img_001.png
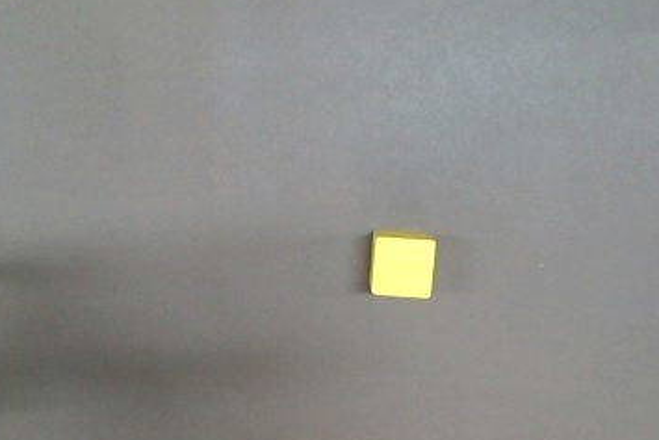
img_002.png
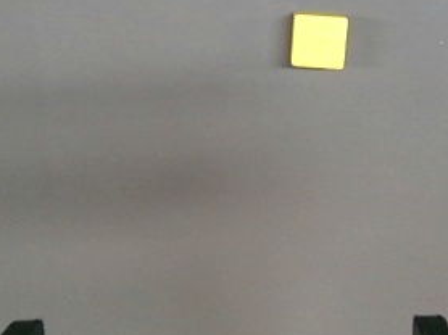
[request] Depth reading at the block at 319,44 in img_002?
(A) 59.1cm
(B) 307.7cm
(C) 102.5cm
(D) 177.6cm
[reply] A
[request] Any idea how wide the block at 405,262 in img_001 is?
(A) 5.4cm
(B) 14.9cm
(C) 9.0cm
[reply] A
